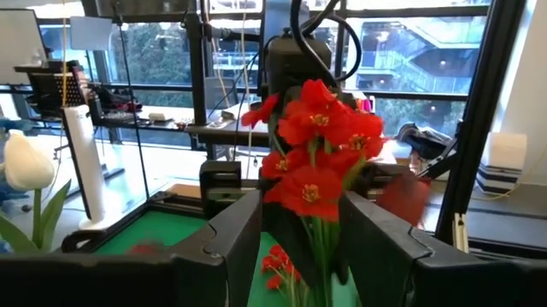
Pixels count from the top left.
> whats the distance to the long green leaf at (52,211) from the gripper fingers
0.251 meters
> Relative to the hand, does the green plant at (23,244) fall on the left or right?
left
> At what distance from the camera does the green plant at (23,244) appear?
0.221 meters
